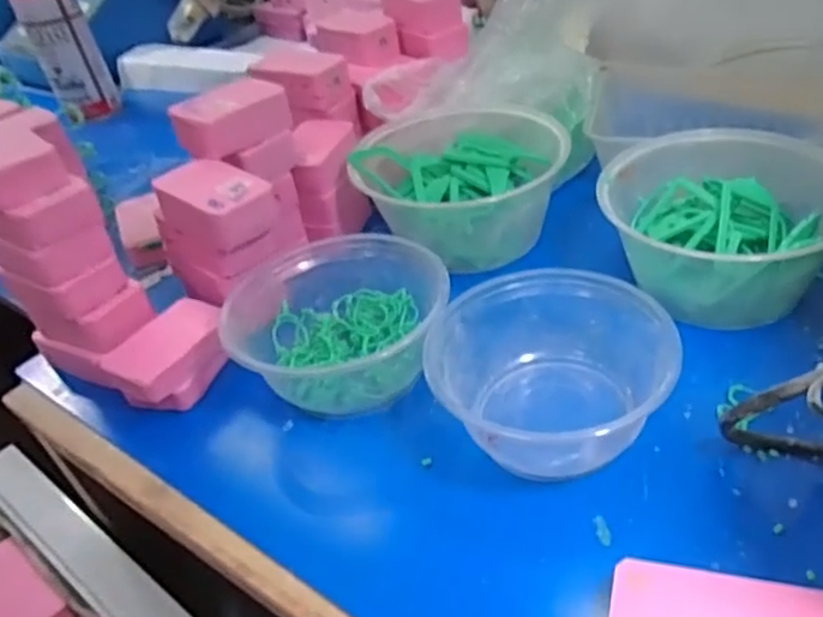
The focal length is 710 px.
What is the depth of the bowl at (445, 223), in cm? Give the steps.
Edges: (346, 170), (562, 170)
Real span ≈ 17.4 cm
Span in pixels = 562 - 346 = 216 px
Distance from the camera = focal length * real span / span in pixels = 710 * 17.4 / 216 = 57.2 cm
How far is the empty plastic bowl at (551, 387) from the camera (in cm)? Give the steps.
Edges: (423, 374), (680, 374)
Real span ≈ 14.8 cm
Span in pixels = 680 - 423 = 257 px
Distance from the camera = focal length * real span / span in pixels = 710 * 14.8 / 257 = 40.9 cm
